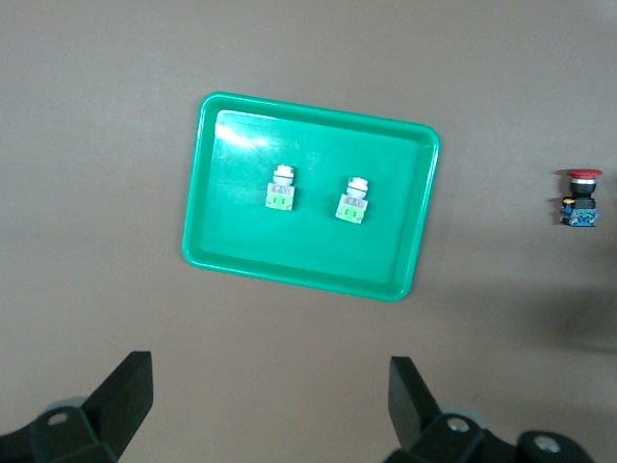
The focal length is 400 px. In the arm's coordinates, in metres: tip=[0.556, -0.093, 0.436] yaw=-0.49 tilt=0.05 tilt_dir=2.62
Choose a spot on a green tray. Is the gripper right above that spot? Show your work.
Green tray: at (301, 246)
Where the gripper would land: (305, 243)
Gap right in the picture ≈ -0.006 m
Gap up in the picture ≈ -0.003 m
Picture right, in the arm's axes = (cos(yaw), sin(yaw)) = (cos(-0.49), sin(-0.49)) = (0.882, -0.471)
Picture up, in the arm's axes = (-sin(yaw), cos(yaw)) = (0.471, 0.882)
Move = gap right * picture right + gap up * picture up = -0.006 * (0.882, -0.471) + (-0.003) * (0.471, 0.882) = (-0.007, 0.000) m
New position = tip + move = (0.556, -0.093) + (-0.007, 0.000) = (0.549, -0.093) m
Length of the move = sqrt((-0.007)^2 + 0.000^2) = 0.007 m
Lined up (within 0.02 m)? 0.007 < 0.02, so yes
